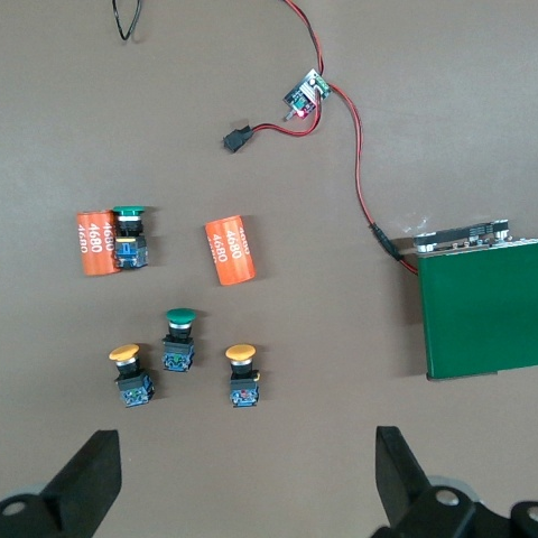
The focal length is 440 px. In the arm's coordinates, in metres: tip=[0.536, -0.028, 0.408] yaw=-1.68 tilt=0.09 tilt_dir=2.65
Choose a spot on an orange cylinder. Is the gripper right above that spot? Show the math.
Orange cylinder: at (228, 246)
Going straight down, the gripper lands at: (280, 268)
Error right in the image ≈ -0.062 m
Error up in the image ≈ 0.035 m
Image right, in the arm's axes = (cos(yaw), sin(yaw)) = (cos(-1.68), sin(-1.68)) = (-0.109, -0.994)
Image up, in the arm's axes = (-sin(yaw), cos(yaw)) = (0.994, -0.109)
Move = error right * image right + error up * image up = -0.062 * (-0.109, -0.994) + 0.035 * (0.994, -0.109) = (0.042, 0.058) m
New position = tip + move = (0.536, -0.028) + (0.042, 0.058) = (0.578, 0.030) m
Length of the move = sqrt(0.042^2 + 0.058^2) = 0.072 m
Lined up (within 0.02 m)? 0.072 >= 0.02, so no
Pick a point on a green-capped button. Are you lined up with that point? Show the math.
Green-capped button: at (181, 316)
Going straight down, the gripper lands at: (280, 268)
Error right in the image ≈ -0.130 m
Error up in the image ≈ -0.056 m
Image right, in the arm's axes = (cos(yaw), sin(yaw)) = (cos(-1.68), sin(-1.68)) = (-0.109, -0.994)
Image up, in the arm's axes = (-sin(yaw), cos(yaw)) = (0.994, -0.109)
Move = error right * image right + error up * image up = -0.130 * (-0.109, -0.994) + (-0.056) * (0.994, -0.109) = (-0.041, 0.135) m
New position = tip + move = (0.536, -0.028) + (-0.041, 0.135) = (0.495, 0.107) m
Length of the move = sqrt((-0.041)^2 + 0.135^2) = 0.141 m
Lined up (within 0.02 m)? 0.141 >= 0.02, so no
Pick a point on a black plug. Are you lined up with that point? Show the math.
Black plug: at (238, 137)
Going straight down, the gripper lands at: (280, 268)
Error right in the image ≈ -0.049 m
Error up in the image ≈ 0.168 m
Image right, in the arm's axes = (cos(yaw), sin(yaw)) = (cos(-1.68), sin(-1.68)) = (-0.109, -0.994)
Image up, in the arm's axes = (-sin(yaw), cos(yaw)) = (0.994, -0.109)
Move = error right * image right + error up * image up = -0.049 * (-0.109, -0.994) + 0.168 * (0.994, -0.109) = (0.172, 0.030) m
New position = tip + move = (0.536, -0.028) + (0.172, 0.030) = (0.708, 0.002) m
Length of the move = sqrt(0.172^2 + 0.030^2) = 0.175 m
Lined up (within 0.02 m)? 0.175 >= 0.02, so no
